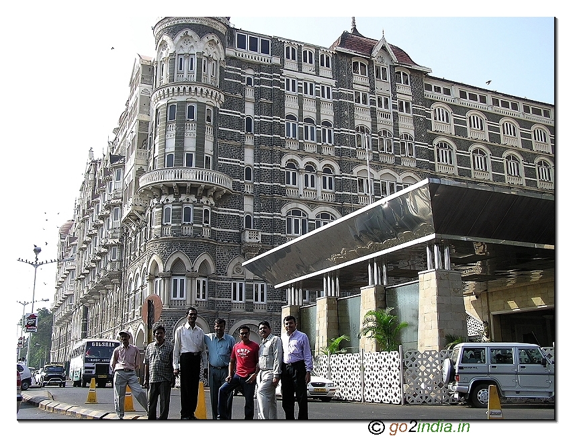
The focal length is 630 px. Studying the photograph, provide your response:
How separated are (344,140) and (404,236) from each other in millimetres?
24724

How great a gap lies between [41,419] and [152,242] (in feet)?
87.8

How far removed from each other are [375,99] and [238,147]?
38.3 ft

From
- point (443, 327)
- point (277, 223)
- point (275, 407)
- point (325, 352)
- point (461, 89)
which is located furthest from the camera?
point (461, 89)

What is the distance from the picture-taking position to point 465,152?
4944 cm

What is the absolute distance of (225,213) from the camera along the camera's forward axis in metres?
40.5

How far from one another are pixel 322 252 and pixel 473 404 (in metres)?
10.2

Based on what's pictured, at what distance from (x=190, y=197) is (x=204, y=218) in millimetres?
1571

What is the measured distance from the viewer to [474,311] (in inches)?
1104

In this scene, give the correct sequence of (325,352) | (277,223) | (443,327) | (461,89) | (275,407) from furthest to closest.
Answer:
(461,89) > (277,223) > (325,352) > (443,327) > (275,407)

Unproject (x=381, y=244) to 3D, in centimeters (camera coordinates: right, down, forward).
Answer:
(336, 92, 2220)

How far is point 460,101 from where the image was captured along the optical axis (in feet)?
165

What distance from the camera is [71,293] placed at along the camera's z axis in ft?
249

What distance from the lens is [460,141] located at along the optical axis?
4947 cm

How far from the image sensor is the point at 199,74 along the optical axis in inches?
1615

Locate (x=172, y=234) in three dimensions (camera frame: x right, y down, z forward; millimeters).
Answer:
(-6892, 1023, 38562)

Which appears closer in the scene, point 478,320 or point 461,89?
point 478,320

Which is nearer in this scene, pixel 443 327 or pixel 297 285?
pixel 443 327

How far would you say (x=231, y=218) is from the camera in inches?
1599

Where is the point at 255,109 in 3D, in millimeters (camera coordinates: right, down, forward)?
(-2037, -7370, 43156)

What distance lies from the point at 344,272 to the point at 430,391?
26.3 feet

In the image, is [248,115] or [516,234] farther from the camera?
[248,115]

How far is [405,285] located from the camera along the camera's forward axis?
21.2 m
